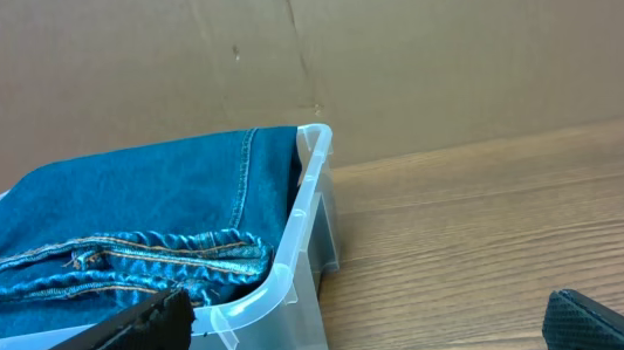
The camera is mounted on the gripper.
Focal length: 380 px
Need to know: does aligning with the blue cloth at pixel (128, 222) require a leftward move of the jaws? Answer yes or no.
Yes

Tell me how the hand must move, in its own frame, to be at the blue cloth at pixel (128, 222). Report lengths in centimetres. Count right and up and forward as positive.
(-20.6, -10.1, 20.2)

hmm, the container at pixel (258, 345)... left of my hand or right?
left

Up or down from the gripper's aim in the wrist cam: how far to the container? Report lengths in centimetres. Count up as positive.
-10.5

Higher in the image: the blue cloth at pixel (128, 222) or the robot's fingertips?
The blue cloth at pixel (128, 222)

